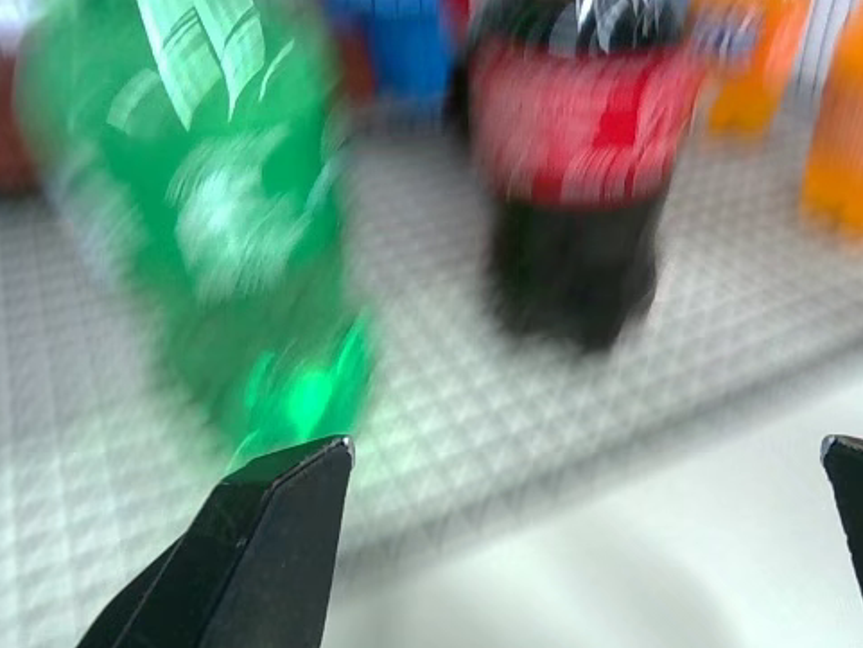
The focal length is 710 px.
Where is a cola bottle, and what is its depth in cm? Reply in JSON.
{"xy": [587, 78], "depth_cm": 18.1}
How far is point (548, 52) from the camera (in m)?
0.180
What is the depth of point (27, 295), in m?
0.283
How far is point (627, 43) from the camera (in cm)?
17.8
